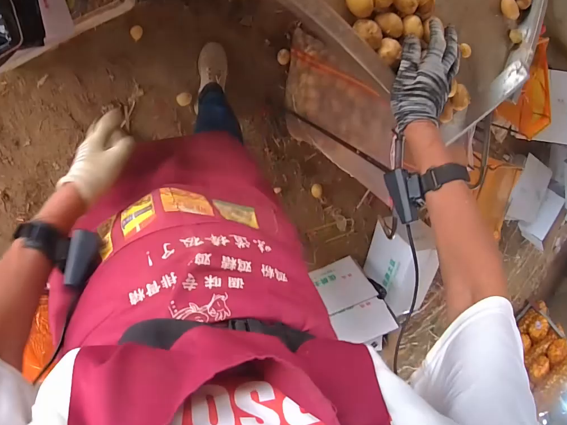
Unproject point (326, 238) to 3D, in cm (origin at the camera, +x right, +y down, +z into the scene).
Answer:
(19.1, 11.8, 152.7)

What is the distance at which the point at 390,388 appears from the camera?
0.21 metres

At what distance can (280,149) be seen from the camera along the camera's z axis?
1254 mm

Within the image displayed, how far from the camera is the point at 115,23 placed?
32.56 inches

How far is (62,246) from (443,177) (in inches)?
17.53

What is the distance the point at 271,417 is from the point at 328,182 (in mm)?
1238

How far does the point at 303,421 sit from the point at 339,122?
0.84 metres

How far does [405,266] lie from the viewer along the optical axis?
4.748 ft

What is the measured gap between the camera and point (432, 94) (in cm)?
40.1

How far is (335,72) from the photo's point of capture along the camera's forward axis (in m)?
0.89

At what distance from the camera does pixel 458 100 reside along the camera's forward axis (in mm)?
516

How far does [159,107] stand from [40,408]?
100.8cm

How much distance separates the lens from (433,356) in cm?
30.8

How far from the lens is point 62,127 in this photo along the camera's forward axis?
36.90 inches

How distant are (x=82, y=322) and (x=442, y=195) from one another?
41.4 centimetres

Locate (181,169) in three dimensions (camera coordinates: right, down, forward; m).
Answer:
(-0.174, -0.074, 0.571)

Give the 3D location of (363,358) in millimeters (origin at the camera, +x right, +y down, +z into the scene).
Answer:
(66, 110, 242)
